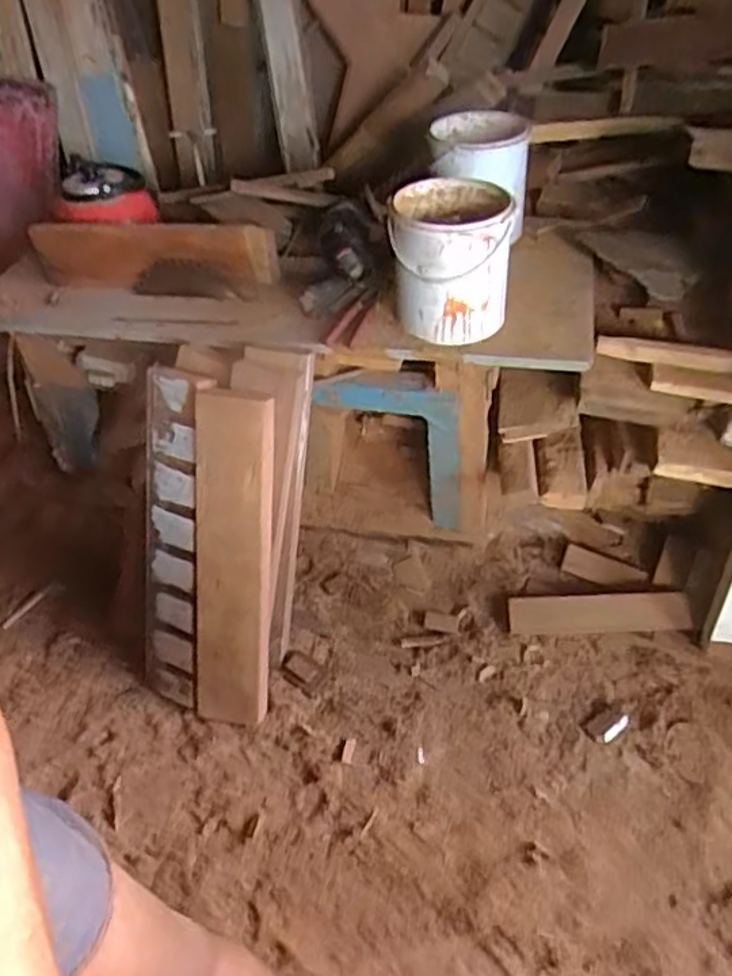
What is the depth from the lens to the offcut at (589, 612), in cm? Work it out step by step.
Edge pixels: (509, 617), (689, 610)
Actual size across the view ≈ 33.8 cm
Size in the image = sqrt((689 - 509)^2 + (617 - 610)^2) = 180 px
Focal length ≈ 760 px
Depth = focal length * actual size / size in the image = 760 * 33.8 / 180 = 142.7 cm
